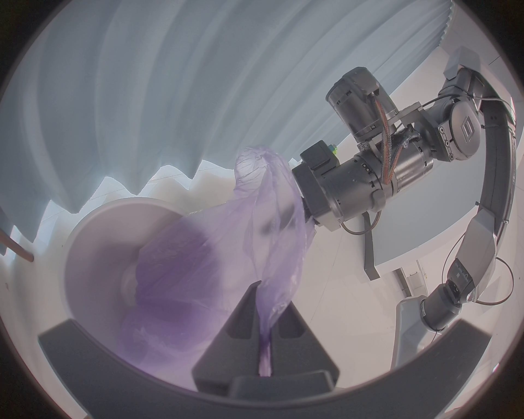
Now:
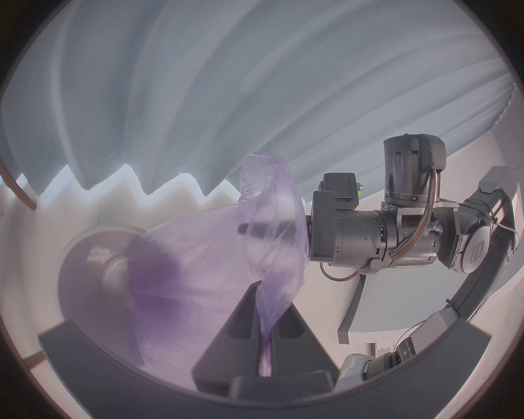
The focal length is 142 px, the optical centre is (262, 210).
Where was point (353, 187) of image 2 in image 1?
moved
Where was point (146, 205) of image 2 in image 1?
hidden
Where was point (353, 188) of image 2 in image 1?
moved
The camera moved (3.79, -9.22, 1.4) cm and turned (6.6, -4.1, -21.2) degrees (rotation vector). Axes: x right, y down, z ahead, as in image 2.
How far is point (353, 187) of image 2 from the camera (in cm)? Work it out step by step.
In image 1: it moved, so can't triangulate
Depth by eye: about 13.2 cm
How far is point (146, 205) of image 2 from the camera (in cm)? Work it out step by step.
In image 1: hidden, so can't triangulate
Depth by eye: about 42.2 cm
